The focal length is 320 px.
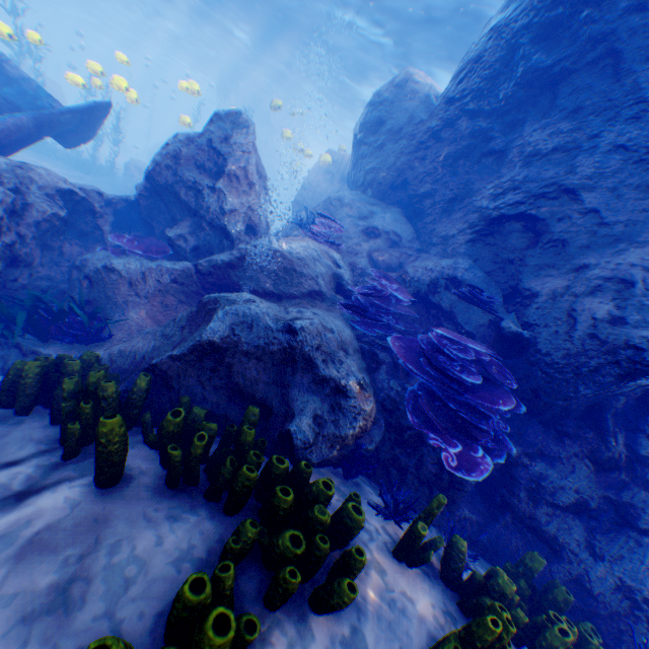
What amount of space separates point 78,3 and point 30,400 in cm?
5484

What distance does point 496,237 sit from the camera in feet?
20.5

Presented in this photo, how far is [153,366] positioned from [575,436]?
559 cm

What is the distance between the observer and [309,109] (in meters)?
37.3

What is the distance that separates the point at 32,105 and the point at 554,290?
1230 centimetres

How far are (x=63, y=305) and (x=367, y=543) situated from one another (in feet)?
19.4

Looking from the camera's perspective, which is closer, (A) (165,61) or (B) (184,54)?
(B) (184,54)

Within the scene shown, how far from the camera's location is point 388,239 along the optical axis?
28.4 ft

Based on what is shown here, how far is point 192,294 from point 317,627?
18.8 ft

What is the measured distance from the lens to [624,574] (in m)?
3.95

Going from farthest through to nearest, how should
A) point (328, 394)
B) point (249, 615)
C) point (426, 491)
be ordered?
point (426, 491) → point (328, 394) → point (249, 615)

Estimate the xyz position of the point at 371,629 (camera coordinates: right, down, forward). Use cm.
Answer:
(34, 221, 235)

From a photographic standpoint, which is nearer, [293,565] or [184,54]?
[293,565]

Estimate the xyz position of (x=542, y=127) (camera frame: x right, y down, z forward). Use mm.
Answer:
(4069, -3690, 6070)

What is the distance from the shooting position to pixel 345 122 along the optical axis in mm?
36188

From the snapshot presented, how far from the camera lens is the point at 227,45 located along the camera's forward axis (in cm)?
2828

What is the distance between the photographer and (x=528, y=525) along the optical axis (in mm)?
4465

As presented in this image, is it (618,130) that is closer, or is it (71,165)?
(618,130)

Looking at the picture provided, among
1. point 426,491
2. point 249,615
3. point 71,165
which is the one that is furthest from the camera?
point 71,165

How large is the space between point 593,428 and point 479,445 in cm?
188

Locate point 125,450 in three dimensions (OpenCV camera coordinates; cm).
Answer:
(-157, 99, 255)

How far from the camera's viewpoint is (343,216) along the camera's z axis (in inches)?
366

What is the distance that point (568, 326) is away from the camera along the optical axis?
4.51 meters
